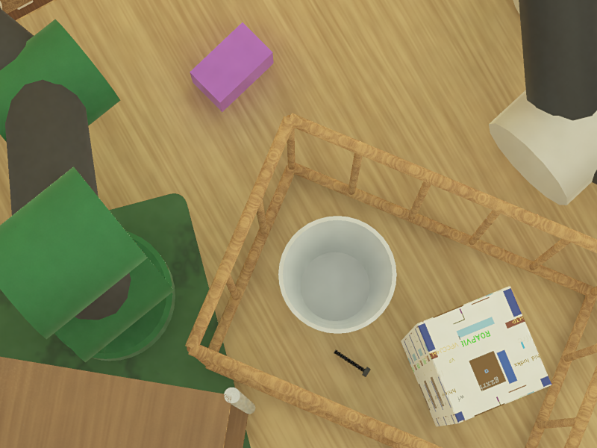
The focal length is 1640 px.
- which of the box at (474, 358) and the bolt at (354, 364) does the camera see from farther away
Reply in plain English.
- The bolt is the farther one.
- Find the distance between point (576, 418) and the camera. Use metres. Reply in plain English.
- 1.07m from the camera.
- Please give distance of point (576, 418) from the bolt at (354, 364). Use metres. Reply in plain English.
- Just about 0.24m.
